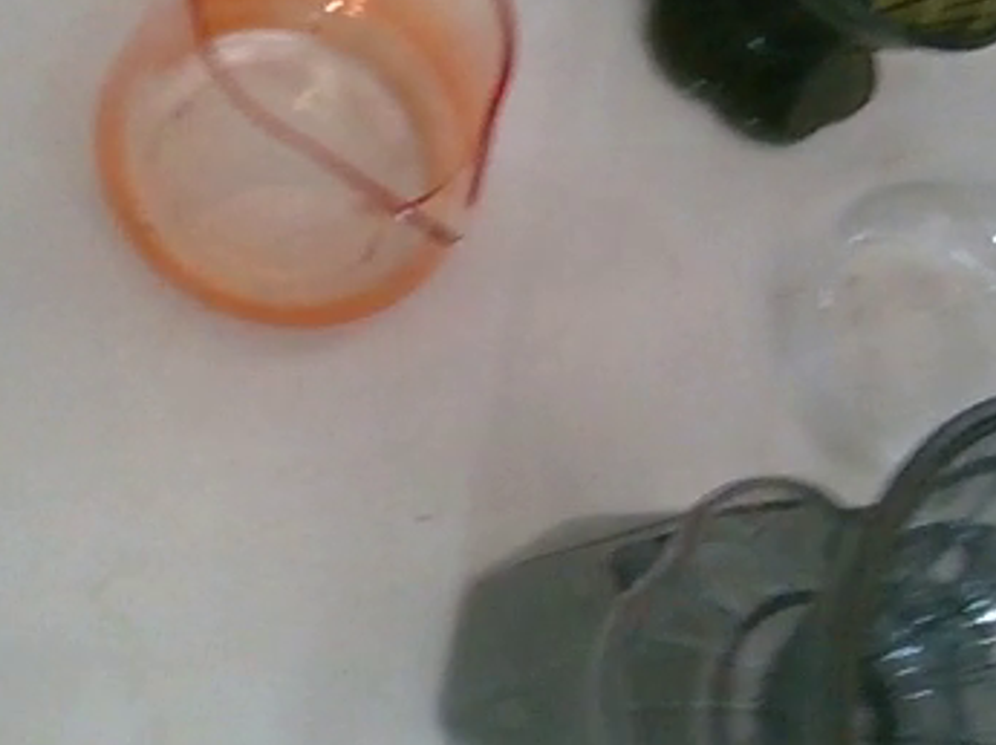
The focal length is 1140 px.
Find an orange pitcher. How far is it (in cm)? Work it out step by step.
Pixel: (298, 111)
Edge pixels: (146, 22), (489, 133)
Apparent size = √((489 - 146)² + (133 - 22)²) = 361 px
Real size ≈ 10.4 cm
Distance = focal length · real size / apparent size = 1140 · 10.4 / 361 = 32.8 cm
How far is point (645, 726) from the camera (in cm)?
21.1
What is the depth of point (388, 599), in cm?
30.0
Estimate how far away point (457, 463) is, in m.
0.319
